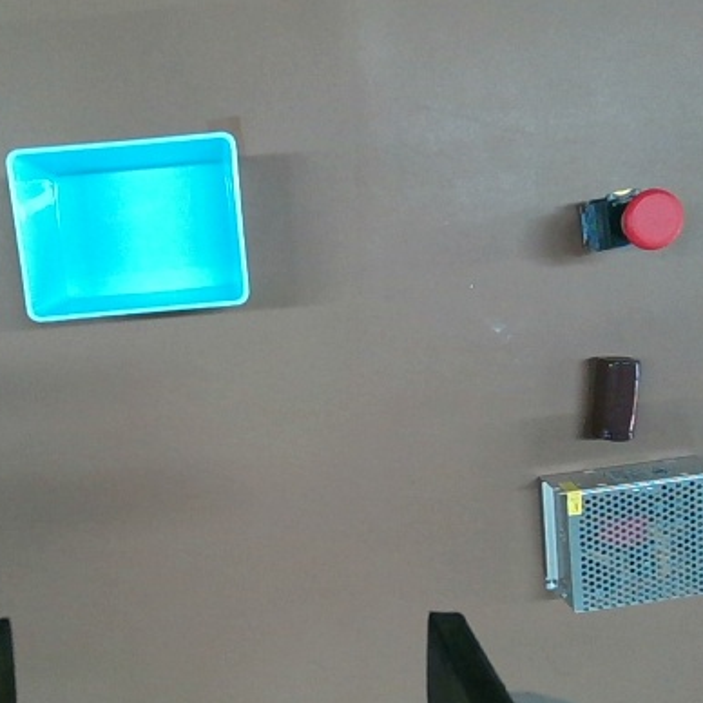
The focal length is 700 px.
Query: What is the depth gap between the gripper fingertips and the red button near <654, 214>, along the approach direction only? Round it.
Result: 30cm in the pointing direction.
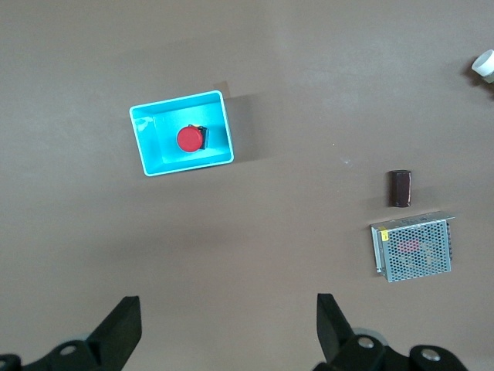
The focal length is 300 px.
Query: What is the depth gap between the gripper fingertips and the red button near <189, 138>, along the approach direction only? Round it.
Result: 29cm in the pointing direction.
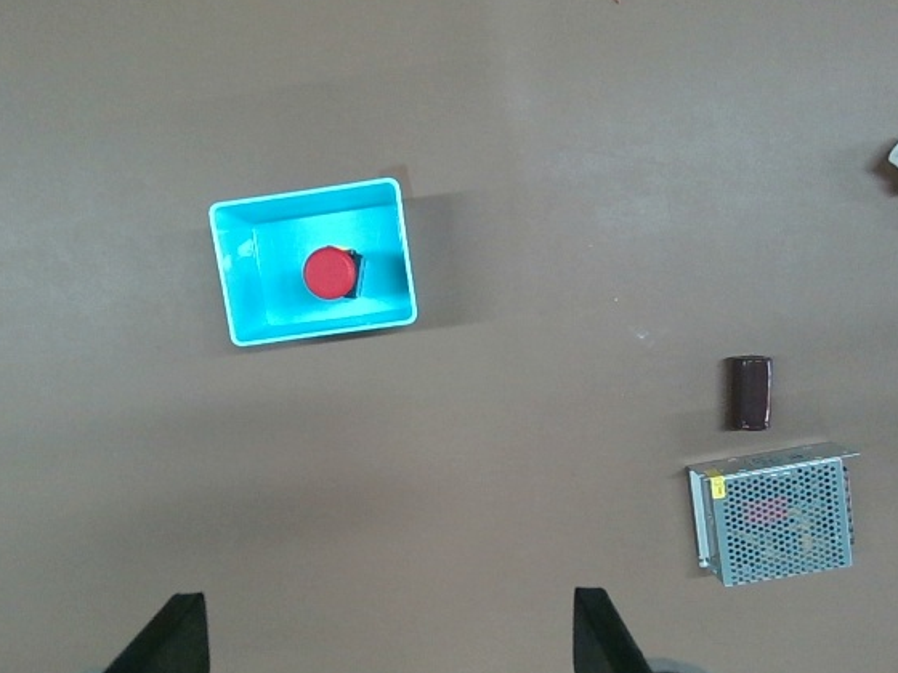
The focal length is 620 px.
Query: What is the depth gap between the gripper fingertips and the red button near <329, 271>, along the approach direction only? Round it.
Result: 30cm in the pointing direction.
